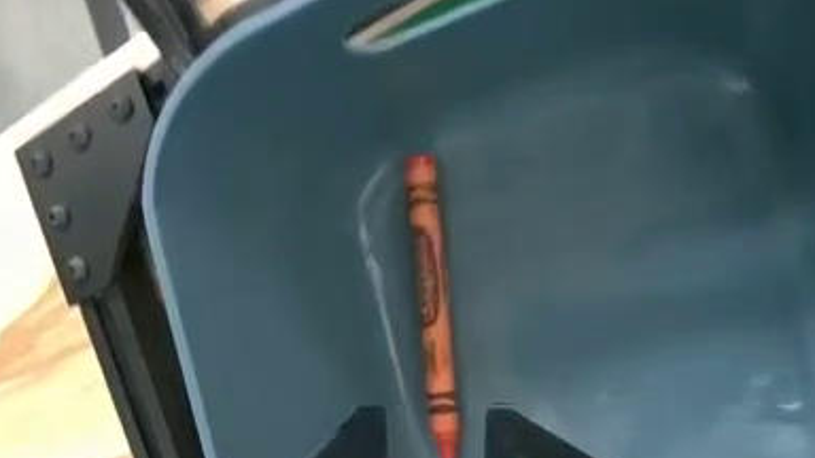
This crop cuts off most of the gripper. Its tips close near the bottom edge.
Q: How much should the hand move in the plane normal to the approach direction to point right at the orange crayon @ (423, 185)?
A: To line the gripper up with the orange crayon @ (423, 185) in its own frame, it should move 0.3 centimetres right and 2.3 centimetres up.
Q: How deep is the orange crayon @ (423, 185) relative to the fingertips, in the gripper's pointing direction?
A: In the pointing direction, the distance still to close between the jaws and the orange crayon @ (423, 185) is 10.5 centimetres.
